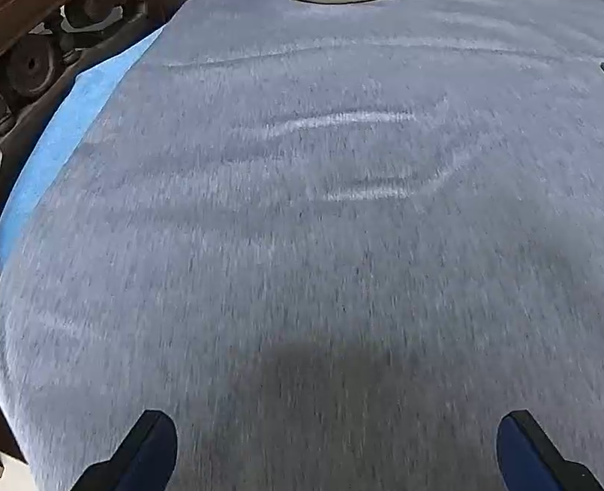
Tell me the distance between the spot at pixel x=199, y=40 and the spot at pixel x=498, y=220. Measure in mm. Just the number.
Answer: 326
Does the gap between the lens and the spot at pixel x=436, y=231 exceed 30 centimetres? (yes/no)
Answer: no
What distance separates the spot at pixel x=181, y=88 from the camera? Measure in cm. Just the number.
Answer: 34.2
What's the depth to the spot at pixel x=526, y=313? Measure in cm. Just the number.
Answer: 17.9
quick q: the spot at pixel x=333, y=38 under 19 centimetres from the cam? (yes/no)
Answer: no
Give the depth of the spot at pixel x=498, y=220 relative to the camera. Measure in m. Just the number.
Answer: 0.214
